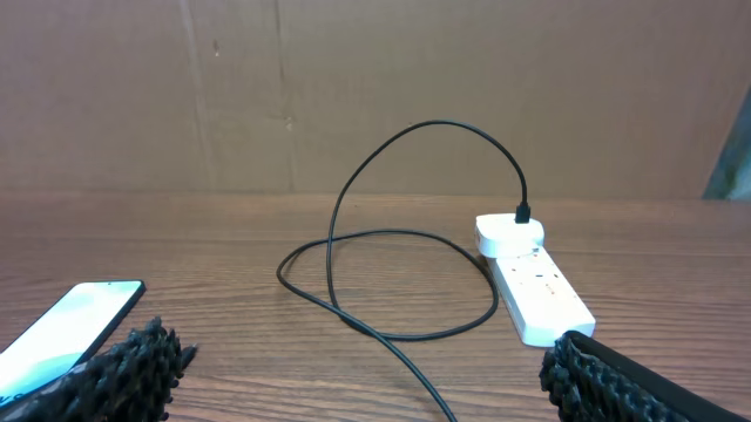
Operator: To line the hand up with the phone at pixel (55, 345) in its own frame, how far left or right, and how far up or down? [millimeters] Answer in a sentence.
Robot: To center the phone at pixel (55, 345) on the tool axis, the gripper moves 281 mm left and 177 mm down.
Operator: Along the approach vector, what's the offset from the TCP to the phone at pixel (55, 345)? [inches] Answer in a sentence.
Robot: The approach depth from the fingertips to the phone at pixel (55, 345) is about 7.1 in.
